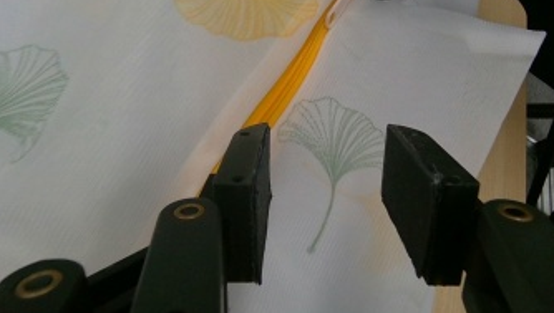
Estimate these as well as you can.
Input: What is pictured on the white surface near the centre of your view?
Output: A greenish-grey ginkgo leaf
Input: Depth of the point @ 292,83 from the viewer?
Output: 0.179 m
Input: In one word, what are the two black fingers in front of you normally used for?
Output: Gripping
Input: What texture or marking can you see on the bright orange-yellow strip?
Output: It has thin lines running along its length.
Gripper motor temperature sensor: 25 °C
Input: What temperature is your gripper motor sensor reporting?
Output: 25 °C
